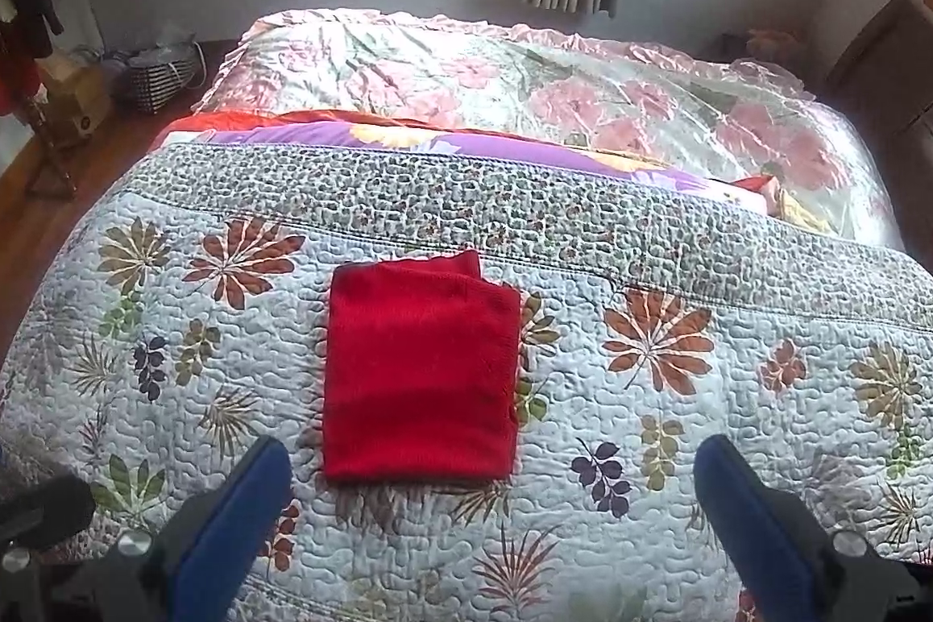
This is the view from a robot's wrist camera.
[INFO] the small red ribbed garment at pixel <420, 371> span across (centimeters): 21
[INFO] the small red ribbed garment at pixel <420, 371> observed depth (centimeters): 54
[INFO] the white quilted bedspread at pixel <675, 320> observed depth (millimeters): 605
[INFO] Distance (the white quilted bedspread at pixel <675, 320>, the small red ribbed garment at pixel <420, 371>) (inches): 13
